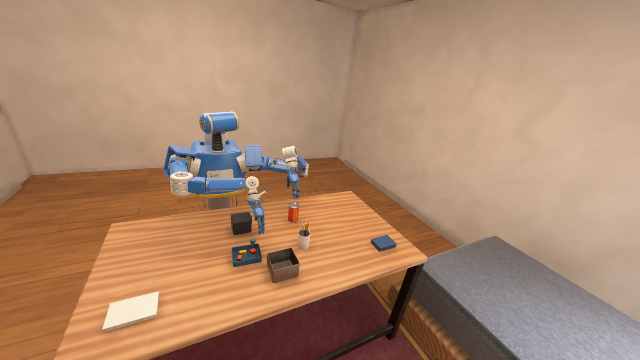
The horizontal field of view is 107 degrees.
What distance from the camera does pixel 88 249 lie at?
2.15m

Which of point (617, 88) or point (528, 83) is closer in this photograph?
point (617, 88)

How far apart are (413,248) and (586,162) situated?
63.42 inches

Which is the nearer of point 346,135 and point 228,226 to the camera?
point 228,226

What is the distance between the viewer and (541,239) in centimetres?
212.9

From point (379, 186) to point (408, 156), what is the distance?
0.76 metres

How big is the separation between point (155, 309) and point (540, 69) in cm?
308.9

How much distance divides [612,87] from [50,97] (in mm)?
5448

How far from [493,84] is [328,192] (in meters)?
2.33

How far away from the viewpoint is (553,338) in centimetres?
133.7

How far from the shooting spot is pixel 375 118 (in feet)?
12.90

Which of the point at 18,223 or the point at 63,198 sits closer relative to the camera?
the point at 18,223

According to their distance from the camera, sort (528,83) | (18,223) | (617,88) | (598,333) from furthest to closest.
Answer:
(18,223), (528,83), (617,88), (598,333)

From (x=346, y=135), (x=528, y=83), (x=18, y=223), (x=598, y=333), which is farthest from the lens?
(x=346, y=135)

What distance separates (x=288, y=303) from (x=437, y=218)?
8.541 feet

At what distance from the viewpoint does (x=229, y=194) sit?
1583mm

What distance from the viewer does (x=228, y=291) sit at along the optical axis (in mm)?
1059

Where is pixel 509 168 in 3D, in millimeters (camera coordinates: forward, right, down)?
(2298, 1818, -110)

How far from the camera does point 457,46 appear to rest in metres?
2.63

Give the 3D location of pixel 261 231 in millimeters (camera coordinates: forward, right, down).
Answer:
(1204, -294, 259)

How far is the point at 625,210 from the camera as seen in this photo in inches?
66.50

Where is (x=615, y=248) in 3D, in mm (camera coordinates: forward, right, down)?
(1747, 2156, 500)

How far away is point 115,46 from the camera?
9.633ft
